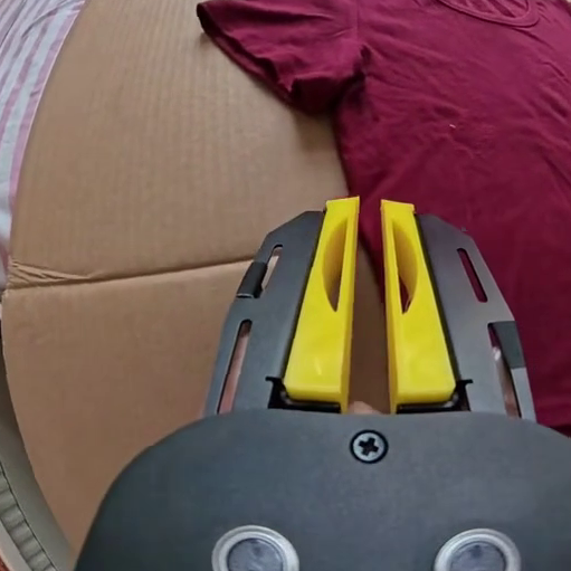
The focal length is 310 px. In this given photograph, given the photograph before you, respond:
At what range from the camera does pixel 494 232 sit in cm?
23.4

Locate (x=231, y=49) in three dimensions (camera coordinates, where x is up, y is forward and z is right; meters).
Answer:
(0.240, 0.271, -0.070)

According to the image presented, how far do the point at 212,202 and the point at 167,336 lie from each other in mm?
110

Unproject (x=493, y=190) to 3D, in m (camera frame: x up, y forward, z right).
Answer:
(0.081, 0.238, 0.192)

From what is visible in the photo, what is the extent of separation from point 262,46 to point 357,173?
0.589 ft

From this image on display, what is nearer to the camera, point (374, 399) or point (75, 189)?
point (374, 399)

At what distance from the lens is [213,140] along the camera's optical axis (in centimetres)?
25.9

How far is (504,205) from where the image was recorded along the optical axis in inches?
9.30

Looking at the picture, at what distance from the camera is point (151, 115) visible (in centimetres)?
26.5

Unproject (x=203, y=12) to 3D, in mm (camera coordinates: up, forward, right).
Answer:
(291, 263, -112)

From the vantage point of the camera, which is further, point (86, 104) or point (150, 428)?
point (86, 104)

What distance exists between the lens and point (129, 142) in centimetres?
26.1

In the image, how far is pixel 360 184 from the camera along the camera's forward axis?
0.24 m

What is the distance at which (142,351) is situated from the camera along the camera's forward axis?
0.23m

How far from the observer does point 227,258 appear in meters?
0.24

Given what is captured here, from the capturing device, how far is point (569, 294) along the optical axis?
0.22m

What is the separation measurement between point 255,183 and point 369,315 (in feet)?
0.46

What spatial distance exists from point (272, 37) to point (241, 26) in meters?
0.04

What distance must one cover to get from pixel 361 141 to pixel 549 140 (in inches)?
9.02

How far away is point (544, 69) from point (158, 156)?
49.2 centimetres
